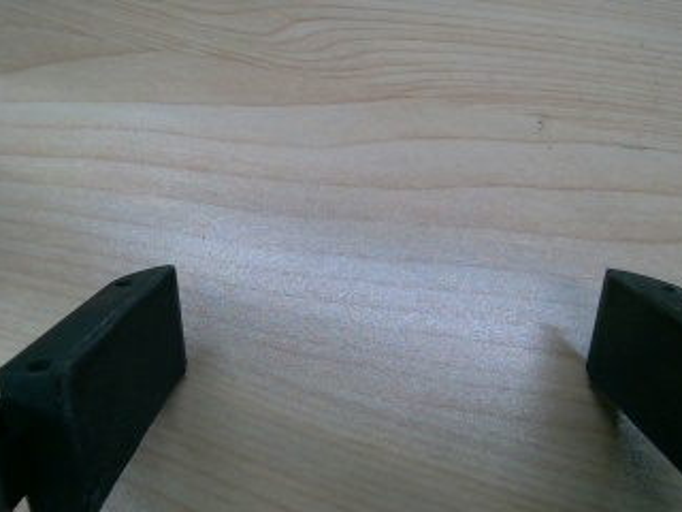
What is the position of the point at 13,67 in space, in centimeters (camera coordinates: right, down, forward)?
(-10.1, -5.8, 14.3)

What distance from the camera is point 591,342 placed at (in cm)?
9.1

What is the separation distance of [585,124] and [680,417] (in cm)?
9.1

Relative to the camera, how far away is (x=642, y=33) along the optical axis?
149 millimetres

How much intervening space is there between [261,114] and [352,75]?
31 mm

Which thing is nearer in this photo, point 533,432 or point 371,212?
point 533,432

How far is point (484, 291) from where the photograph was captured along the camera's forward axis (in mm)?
106

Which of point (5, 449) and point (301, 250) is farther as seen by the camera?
point (301, 250)

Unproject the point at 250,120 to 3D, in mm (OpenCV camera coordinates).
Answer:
(-26, -38, 132)

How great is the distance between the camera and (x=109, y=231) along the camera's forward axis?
0.114 metres

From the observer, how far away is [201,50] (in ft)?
0.479

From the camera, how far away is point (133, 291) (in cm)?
7.3

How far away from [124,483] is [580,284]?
10.5 centimetres

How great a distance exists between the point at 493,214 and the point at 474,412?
0.049 metres

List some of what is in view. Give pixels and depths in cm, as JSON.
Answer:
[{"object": "wooden table", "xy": [342, 161], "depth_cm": 12.5}]

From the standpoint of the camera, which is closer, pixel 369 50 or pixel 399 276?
pixel 399 276

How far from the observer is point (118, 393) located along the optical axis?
0.065 m

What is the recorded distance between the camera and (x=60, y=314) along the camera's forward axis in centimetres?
10.3
